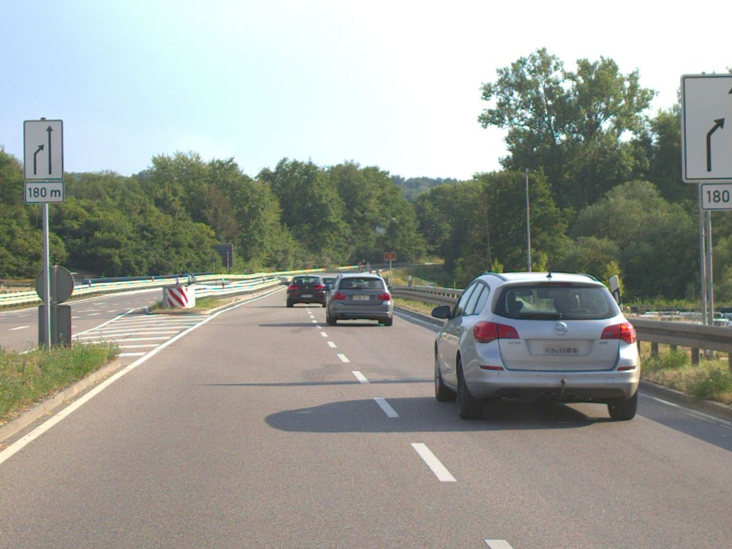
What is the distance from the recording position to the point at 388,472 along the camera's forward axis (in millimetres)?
14429

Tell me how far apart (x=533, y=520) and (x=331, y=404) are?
394 inches

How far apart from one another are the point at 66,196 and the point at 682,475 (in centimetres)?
1607

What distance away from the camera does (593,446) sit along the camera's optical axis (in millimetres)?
16742

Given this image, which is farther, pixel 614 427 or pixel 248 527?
pixel 614 427

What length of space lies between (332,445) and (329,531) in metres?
5.29

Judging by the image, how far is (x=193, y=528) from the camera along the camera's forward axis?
37.1 ft

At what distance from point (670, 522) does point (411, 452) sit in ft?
14.8

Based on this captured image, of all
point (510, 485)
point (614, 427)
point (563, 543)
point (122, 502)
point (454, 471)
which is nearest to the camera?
point (563, 543)

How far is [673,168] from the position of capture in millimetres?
28913

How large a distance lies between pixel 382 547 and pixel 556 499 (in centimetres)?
252

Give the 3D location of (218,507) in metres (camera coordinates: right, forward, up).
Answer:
(-0.94, 12.30, -1.48)

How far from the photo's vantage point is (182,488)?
13.2 meters

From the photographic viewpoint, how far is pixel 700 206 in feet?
94.1

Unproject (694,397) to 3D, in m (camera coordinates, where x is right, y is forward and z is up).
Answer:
(3.78, 22.30, -1.41)

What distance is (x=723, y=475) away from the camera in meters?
14.5

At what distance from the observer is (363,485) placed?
13.6 m

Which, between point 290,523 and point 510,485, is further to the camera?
point 510,485

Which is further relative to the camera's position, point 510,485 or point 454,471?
point 454,471

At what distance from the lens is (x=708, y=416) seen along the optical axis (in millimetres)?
20259

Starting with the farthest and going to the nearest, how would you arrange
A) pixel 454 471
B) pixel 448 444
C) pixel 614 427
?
pixel 614 427, pixel 448 444, pixel 454 471

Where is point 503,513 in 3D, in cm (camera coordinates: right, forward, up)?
(86, 1209, -149)

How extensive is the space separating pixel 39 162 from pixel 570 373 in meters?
12.7
